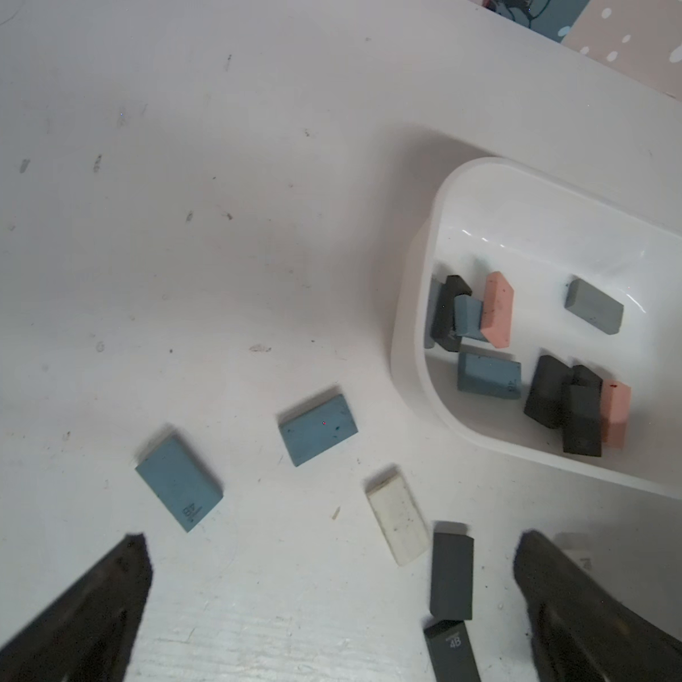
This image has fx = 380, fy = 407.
With pixel x growing to the right, is the x of the grey eraser seen at x=593, y=305 minus the x of the plain white eraser seen at x=396, y=518 positive or negative? -> Positive
The plain white eraser seen at x=396, y=518 is not as close as the grey eraser seen at x=593, y=305 to which side edge of the photo, right or left? -> Right
